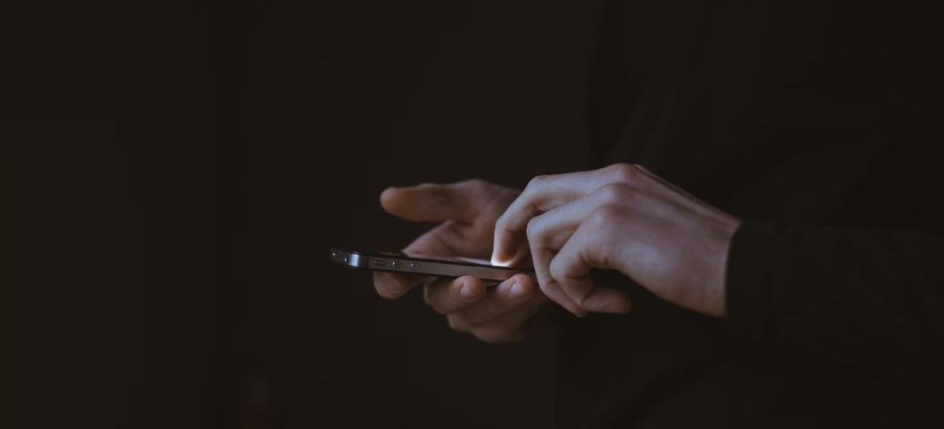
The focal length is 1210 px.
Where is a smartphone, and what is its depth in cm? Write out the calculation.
Pixel: (427, 264)
Endpoints: (330, 257), (533, 274)
Size in pixels = sqrt((533 - 330)^2 + (274 - 257)^2) = 204 px
True size ≈ 11.0 cm
Depth = focal length * true size / size in pixels = 1210 * 11.0 / 204 = 65.2 cm
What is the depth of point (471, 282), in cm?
66.0
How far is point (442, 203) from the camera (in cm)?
78.5
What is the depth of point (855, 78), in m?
0.578
